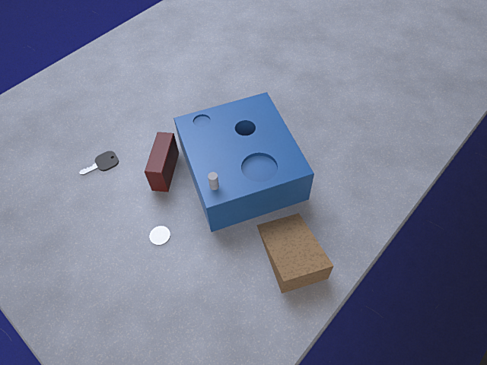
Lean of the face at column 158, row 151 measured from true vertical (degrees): 90 degrees
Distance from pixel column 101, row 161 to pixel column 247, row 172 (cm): 18.0 cm
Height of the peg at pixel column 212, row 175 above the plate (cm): 1.7 cm
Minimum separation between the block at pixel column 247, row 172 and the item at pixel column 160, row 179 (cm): 0.4 cm
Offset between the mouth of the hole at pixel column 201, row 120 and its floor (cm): 0.3 cm
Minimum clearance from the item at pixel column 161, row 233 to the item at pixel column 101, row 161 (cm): 9.8 cm
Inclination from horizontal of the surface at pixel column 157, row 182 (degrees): 90 degrees
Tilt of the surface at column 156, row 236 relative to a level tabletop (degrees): 0 degrees
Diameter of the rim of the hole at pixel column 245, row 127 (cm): 2.2 cm
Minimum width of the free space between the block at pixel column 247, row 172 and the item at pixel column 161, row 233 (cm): 3.9 cm
